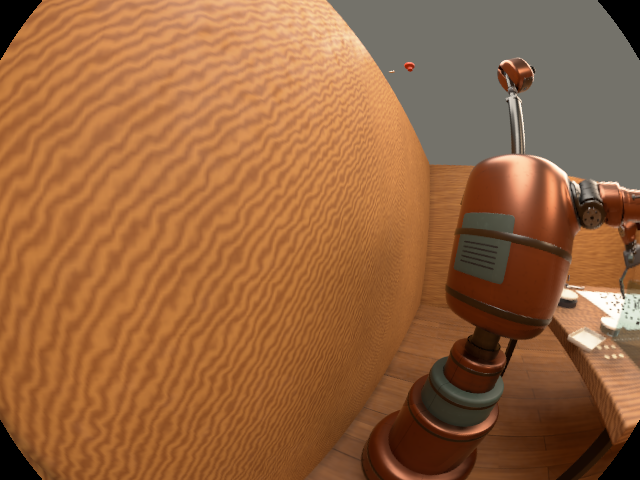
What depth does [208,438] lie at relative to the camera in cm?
24.3

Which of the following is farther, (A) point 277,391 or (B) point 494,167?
(B) point 494,167

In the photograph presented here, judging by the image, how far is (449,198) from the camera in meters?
2.330

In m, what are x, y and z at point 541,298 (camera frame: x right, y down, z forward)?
(0.511, 0.135, 0.313)

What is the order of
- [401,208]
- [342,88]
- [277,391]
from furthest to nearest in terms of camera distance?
[401,208] > [342,88] > [277,391]

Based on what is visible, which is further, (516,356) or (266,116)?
(516,356)

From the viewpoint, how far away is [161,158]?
196 millimetres

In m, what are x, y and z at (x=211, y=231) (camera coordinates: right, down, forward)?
(-0.143, -0.011, 0.268)

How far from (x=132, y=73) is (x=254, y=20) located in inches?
9.97

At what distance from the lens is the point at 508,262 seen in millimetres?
374

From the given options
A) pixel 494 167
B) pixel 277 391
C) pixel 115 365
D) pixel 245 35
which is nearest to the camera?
pixel 115 365

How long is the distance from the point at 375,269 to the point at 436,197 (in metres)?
2.096

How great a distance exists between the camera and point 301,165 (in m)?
0.410

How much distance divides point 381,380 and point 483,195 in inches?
53.58

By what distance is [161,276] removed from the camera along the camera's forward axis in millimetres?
211

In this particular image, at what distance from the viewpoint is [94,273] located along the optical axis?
0.461 ft

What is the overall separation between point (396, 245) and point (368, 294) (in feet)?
1.322

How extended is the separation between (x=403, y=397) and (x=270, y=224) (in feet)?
4.581

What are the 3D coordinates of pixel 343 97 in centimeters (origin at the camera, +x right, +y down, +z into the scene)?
(6.5, -39.5, 52.4)

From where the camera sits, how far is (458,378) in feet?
1.600

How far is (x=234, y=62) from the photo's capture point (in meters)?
0.244

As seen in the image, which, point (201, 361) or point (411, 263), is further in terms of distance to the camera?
point (411, 263)

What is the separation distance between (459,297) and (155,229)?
656mm
